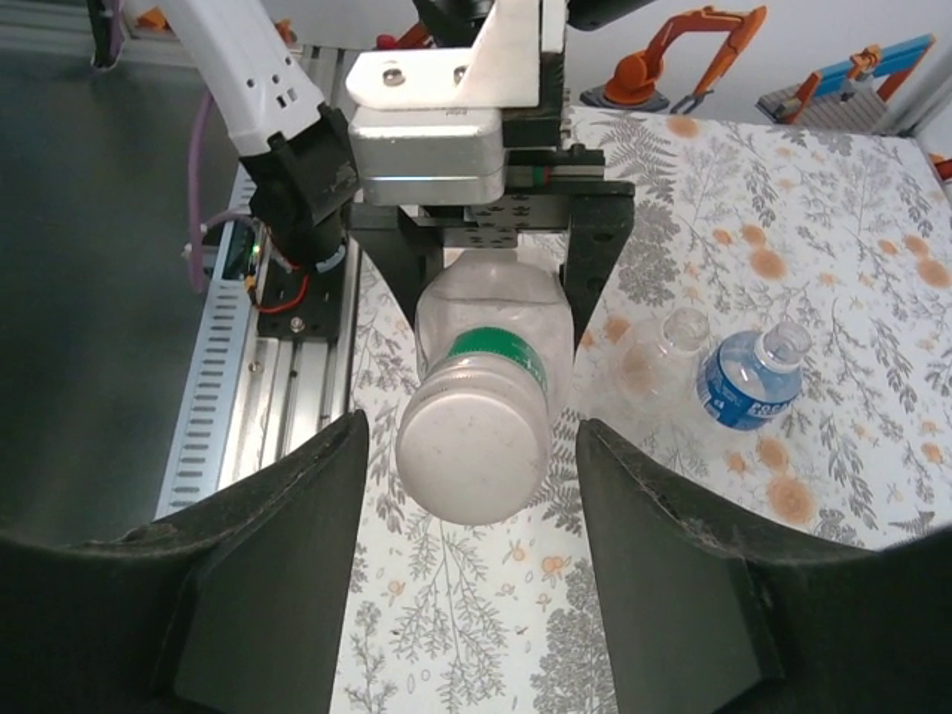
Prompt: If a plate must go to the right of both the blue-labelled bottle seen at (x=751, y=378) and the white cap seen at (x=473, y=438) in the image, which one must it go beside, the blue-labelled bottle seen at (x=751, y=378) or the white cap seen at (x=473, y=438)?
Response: the blue-labelled bottle

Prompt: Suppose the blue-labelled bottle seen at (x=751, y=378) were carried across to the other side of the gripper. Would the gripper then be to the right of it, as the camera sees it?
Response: yes

